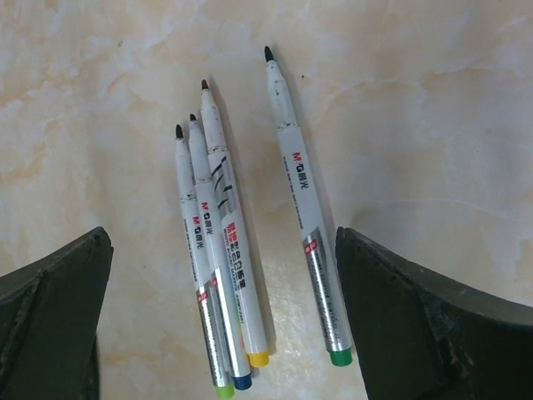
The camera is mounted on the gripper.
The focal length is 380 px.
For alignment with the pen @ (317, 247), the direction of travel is right.
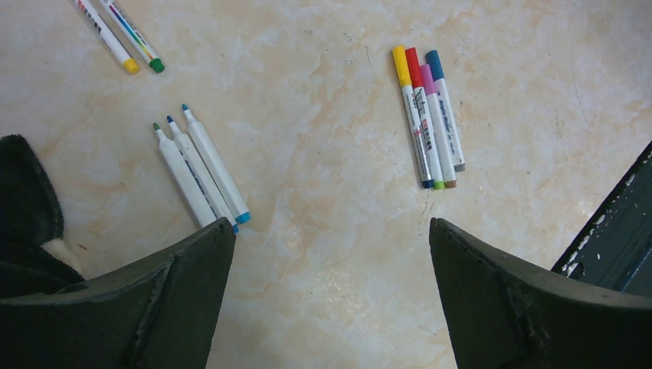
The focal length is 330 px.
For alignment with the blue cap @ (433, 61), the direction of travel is right.
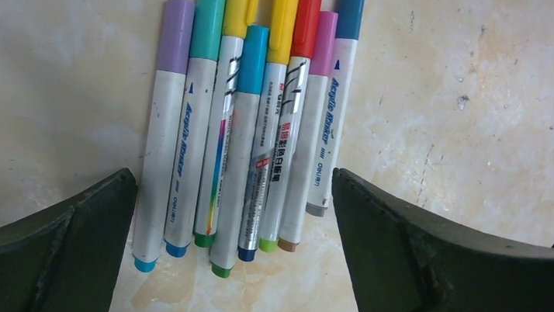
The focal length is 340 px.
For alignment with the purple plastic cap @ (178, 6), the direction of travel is left.
